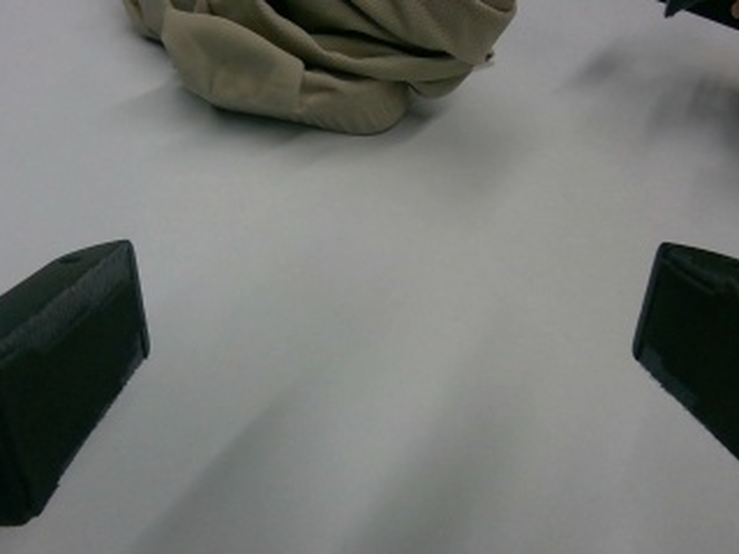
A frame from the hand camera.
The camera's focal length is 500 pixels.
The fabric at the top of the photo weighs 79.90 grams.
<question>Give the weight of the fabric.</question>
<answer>The fabric weighs 79.90 grams.</answer>
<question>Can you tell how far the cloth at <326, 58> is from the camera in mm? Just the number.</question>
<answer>185</answer>
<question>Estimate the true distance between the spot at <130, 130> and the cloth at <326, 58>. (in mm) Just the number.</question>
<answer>81</answer>
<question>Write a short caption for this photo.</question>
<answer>A crumpled tan cloth lies on a pale surface in front of an open black gripper.</answer>
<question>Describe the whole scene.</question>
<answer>A robot gripper's two dark fingers reach in from the left and right edges over a smooth, light grey surface. A bunched-up khaki fabric sits at the top, and part of another dark object shows in the top right corner. Soft shadows fall across the otherwise empty surface.</answer>
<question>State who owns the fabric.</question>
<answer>Can't tell from the photo.</answer>
